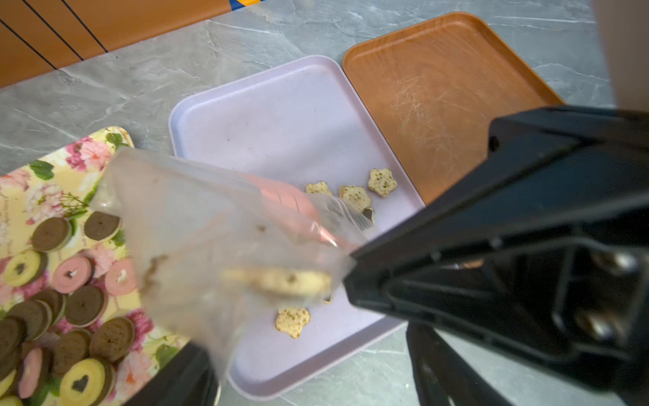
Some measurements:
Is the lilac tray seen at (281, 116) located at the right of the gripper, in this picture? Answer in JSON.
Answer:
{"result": false}
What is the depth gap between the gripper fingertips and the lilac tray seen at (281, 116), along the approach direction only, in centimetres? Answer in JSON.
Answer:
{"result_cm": 23.2}
